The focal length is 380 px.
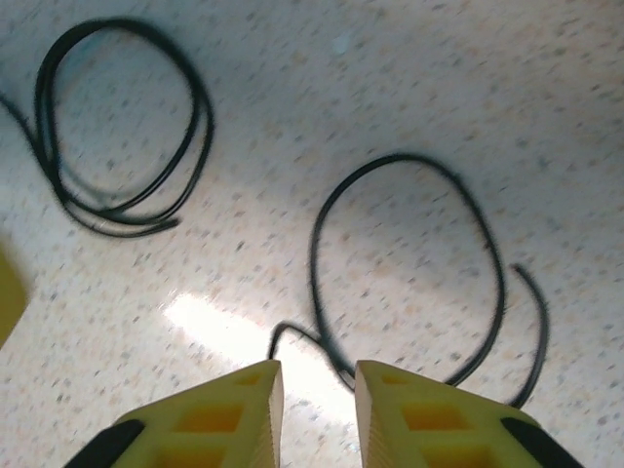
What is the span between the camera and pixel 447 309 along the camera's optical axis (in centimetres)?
15.9

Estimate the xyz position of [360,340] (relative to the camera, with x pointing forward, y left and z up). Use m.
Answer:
(0.166, -0.020, -0.045)

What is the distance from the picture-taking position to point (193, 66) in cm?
16.4

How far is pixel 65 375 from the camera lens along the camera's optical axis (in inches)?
7.61

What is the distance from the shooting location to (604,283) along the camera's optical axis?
147 mm

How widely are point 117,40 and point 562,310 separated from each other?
0.729 ft

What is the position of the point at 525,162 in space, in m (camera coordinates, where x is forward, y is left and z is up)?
(0.147, -0.082, 0.029)

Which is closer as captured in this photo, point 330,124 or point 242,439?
point 242,439

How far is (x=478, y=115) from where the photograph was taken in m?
0.148

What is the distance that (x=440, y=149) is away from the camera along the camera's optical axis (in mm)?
152

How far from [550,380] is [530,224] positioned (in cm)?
6.5

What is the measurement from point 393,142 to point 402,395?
109mm

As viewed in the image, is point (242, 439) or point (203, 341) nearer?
point (242, 439)

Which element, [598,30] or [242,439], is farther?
[598,30]

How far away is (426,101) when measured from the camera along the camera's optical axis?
0.496 ft

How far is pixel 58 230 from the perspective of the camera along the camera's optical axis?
18.5 cm

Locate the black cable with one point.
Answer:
[405, 156]

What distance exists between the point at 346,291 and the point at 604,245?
10.2 cm
